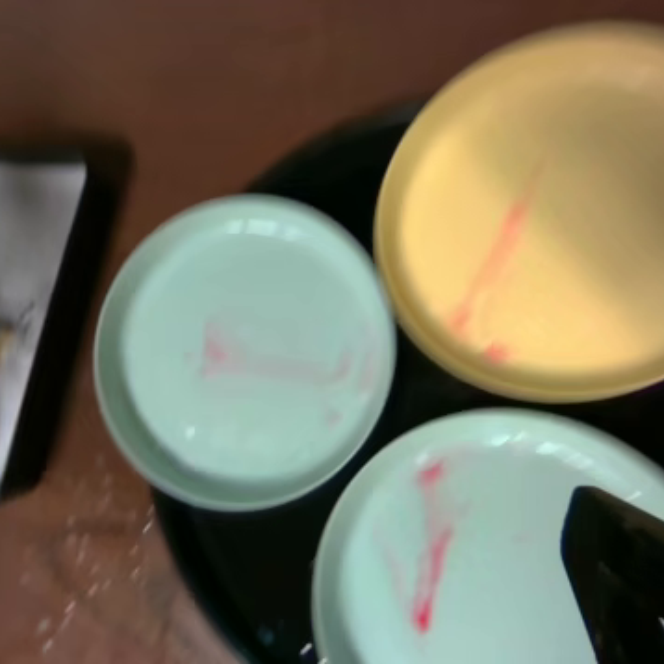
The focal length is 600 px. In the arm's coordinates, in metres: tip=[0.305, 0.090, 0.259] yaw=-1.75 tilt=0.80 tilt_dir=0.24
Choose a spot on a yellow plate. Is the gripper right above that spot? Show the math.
Yellow plate: at (590, 225)
Spot straight below the gripper: (434, 516)
Gap right in the picture ≈ 0.090 m
Gap up in the picture ≈ 0.142 m
Picture right, in the arm's axes = (cos(yaw), sin(yaw)) = (cos(-1.75), sin(-1.75)) = (-0.178, -0.984)
Picture up, in the arm's axes = (-sin(yaw), cos(yaw)) = (0.984, -0.178)
Move = gap right * picture right + gap up * picture up = 0.090 * (-0.178, -0.984) + 0.142 * (0.984, -0.178) = (0.124, -0.114) m
New position = tip + move = (0.305, 0.090) + (0.124, -0.114) = (0.429, -0.024) m
Distance to move = sqrt(0.124^2 + (-0.114)^2) = 0.168 m
Lined up (within 0.02 m)? 0.168 >= 0.02, so no
